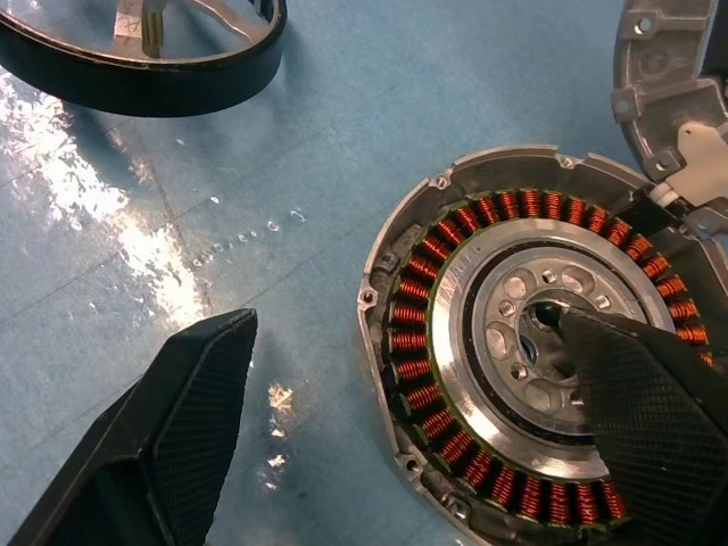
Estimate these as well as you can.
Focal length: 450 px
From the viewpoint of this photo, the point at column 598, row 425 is 0.085 metres away.
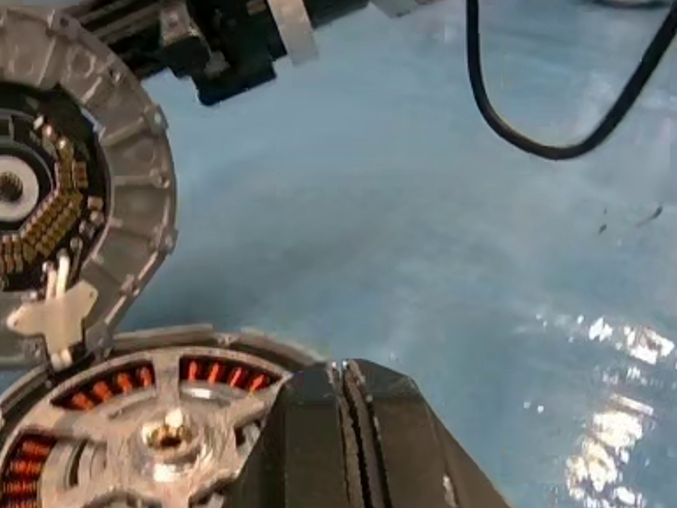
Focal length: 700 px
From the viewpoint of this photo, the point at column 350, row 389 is 0.086 metres away.
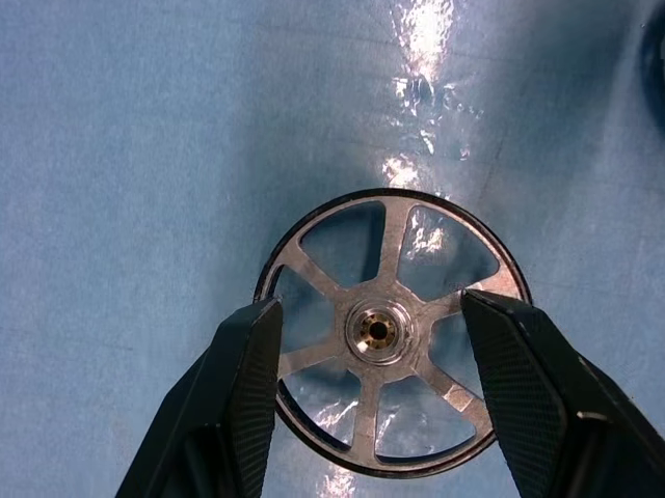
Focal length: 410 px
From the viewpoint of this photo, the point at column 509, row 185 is 0.136 metres away.
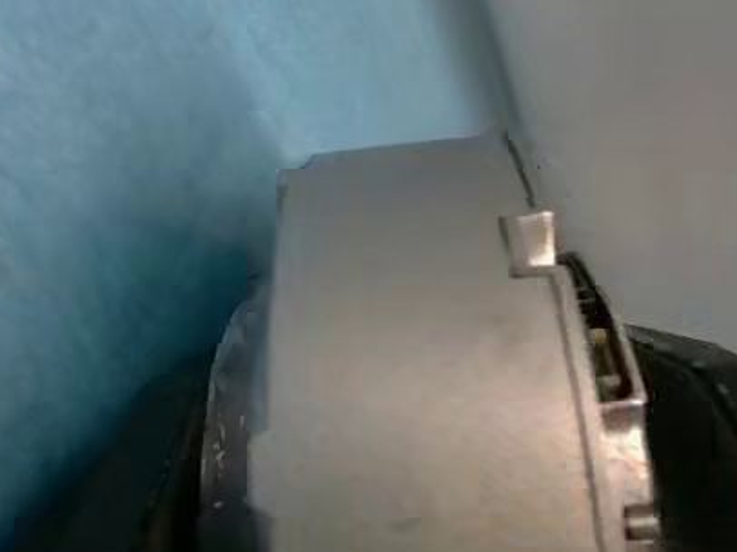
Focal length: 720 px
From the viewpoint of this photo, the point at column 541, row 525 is 0.064 metres away.
